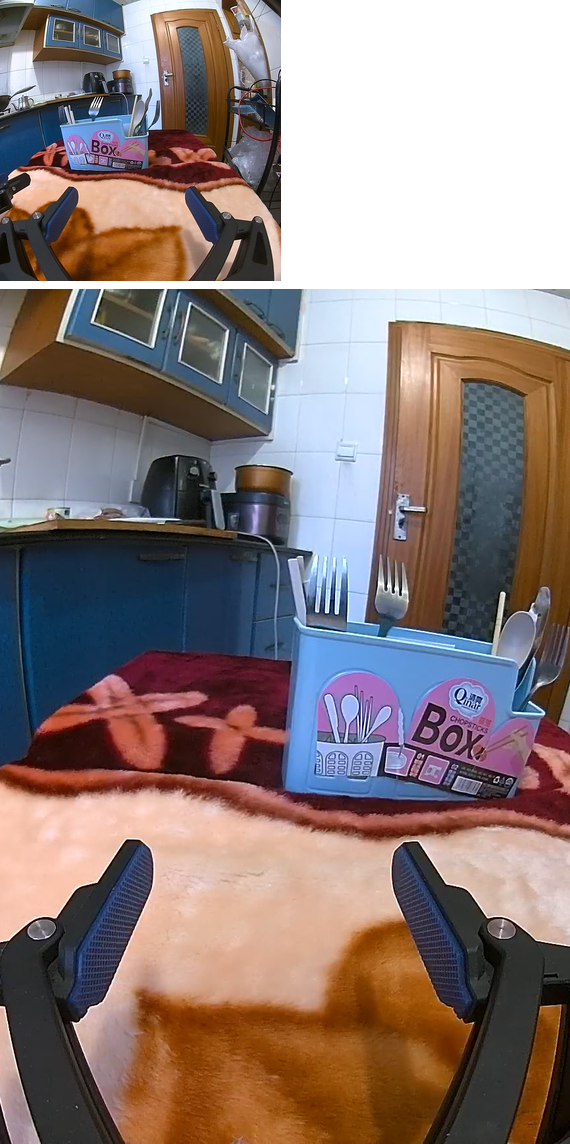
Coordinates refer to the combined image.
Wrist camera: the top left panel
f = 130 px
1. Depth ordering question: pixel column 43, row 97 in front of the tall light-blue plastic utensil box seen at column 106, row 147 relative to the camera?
No
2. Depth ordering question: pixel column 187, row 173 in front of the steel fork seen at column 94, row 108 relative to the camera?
Yes
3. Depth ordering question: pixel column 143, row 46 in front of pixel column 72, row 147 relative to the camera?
No
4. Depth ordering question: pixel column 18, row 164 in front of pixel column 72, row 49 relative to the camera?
Yes
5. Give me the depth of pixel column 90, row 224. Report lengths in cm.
13.4 cm
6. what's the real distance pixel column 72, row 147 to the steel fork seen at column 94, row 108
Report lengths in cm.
10.6 cm
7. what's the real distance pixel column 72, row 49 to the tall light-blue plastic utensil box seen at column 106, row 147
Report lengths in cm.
122.2 cm
